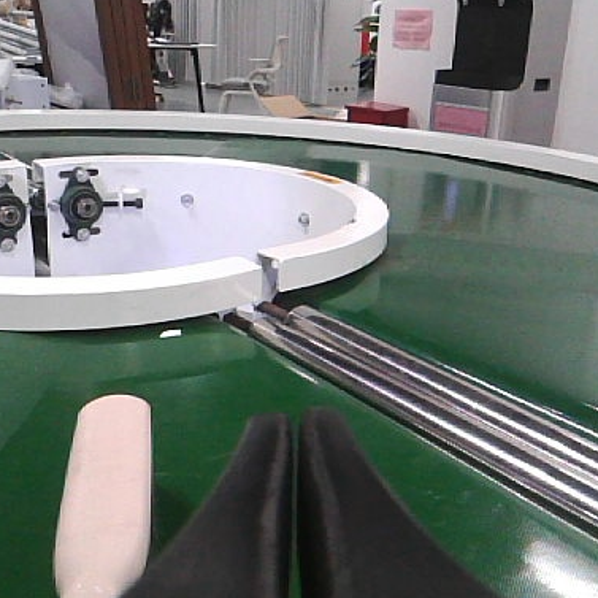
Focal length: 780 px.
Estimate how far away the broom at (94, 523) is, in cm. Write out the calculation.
True span: about 4.1 cm
Endpoints: (57, 520), (152, 530)
Apparent span = sqrt((152 - 57)^2 + (530 - 520)^2) = 96 px
Distance from the camera = focal length * true span / apparent span = 780 * 4.1 / 96 = 33.3 cm
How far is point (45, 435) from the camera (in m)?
0.49
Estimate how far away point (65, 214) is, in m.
1.13
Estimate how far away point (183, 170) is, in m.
1.17
